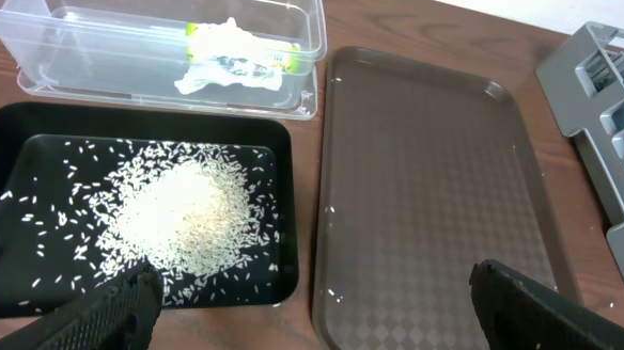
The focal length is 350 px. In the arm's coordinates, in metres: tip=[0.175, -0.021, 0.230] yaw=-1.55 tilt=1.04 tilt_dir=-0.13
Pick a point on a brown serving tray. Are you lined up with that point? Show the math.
Brown serving tray: pixel (435, 206)
Spot straight below the gripper: (241, 346)
Error right in the picture: about 0.209 m
Error up in the picture: about 0.152 m
Picture right, in the arm's axes = (cos(yaw), sin(yaw)) = (cos(-1.55), sin(-1.55)) = (0.021, -1.000)
Picture up, in the arm's axes = (-sin(yaw), cos(yaw)) = (1.000, 0.021)
Move = error right * picture right + error up * picture up = 0.209 * (0.021, -1.000) + 0.152 * (1.000, 0.021) = (0.156, -0.206) m
New position = tip + move = (0.175, -0.021) + (0.156, -0.206) = (0.331, -0.227) m
Length of the move = sqrt(0.156^2 + (-0.206)^2) = 0.258 m
Lined up (within 0.02 m)? 0.258 >= 0.02, so no
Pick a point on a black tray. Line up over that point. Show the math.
Black tray: pixel (19, 153)
Spot straight below the gripper: (241, 346)
Error right in the picture: about -0.231 m
Error up in the picture: about 0.159 m
Picture right, in the arm's axes = (cos(yaw), sin(yaw)) = (cos(-1.55), sin(-1.55)) = (0.021, -1.000)
Picture up, in the arm's axes = (-sin(yaw), cos(yaw)) = (1.000, 0.021)
Move = error right * picture right + error up * picture up = -0.231 * (0.021, -1.000) + 0.159 * (1.000, 0.021) = (0.154, 0.234) m
New position = tip + move = (0.175, -0.021) + (0.154, 0.234) = (0.329, 0.213) m
Length of the move = sqrt(0.154^2 + 0.234^2) = 0.280 m
Lined up to begin with (within 0.02 m)? 0.280 >= 0.02, so no
